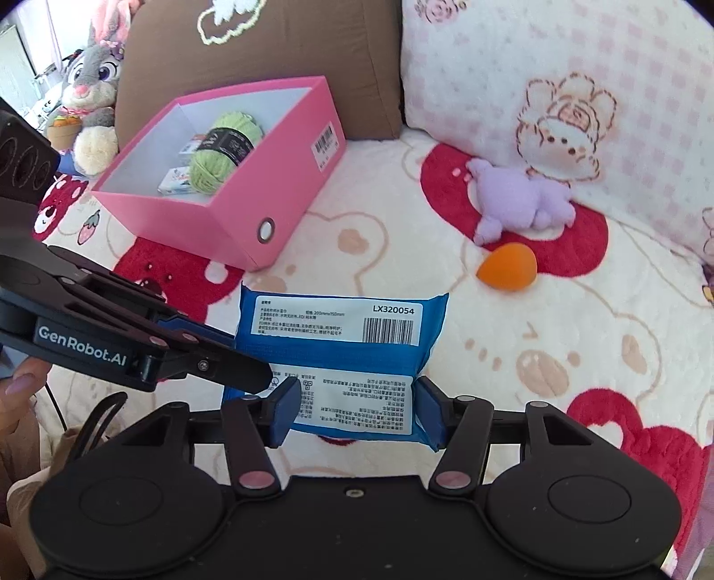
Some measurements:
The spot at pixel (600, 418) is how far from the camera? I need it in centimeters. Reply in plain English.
Close to 20.1 centimeters.
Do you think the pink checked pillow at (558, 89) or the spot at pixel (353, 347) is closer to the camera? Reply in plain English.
Going with the spot at pixel (353, 347).
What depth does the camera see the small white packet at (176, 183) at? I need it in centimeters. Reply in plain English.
The camera is 41.8 centimeters from the small white packet at (176, 183).
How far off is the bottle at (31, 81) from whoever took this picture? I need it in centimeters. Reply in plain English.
I can't tell, because I don't see any bottle.
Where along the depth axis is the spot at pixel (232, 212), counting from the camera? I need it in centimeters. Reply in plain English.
It's 25.9 centimeters away.
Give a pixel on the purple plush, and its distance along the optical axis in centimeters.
(522, 204), 27.2 centimeters
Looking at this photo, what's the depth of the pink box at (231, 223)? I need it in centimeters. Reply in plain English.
26.2 centimeters or so.
